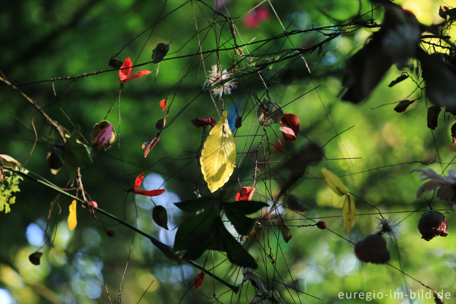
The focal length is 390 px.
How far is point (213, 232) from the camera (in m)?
0.29
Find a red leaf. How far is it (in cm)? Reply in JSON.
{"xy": [149, 192], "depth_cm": 37.8}
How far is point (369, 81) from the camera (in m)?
0.23
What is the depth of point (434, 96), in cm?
23.4
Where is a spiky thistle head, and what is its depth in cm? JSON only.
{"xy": [219, 82], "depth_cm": 36.8}
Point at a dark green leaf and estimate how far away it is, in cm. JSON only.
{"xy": [196, 233], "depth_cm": 29.3}
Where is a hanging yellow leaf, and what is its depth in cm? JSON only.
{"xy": [219, 154], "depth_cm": 32.0}
